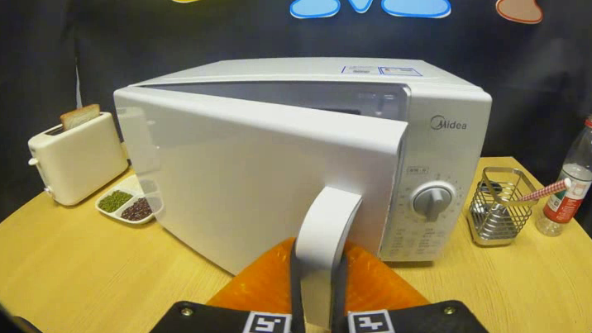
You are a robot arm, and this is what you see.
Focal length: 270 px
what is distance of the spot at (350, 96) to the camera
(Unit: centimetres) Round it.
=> 21 centimetres
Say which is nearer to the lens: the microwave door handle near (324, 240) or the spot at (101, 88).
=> the microwave door handle near (324, 240)
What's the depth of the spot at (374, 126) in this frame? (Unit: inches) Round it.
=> 5 inches
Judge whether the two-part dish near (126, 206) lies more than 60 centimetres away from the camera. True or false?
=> false
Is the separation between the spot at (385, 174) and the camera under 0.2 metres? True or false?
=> true
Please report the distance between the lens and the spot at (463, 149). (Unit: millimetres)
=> 189 millimetres
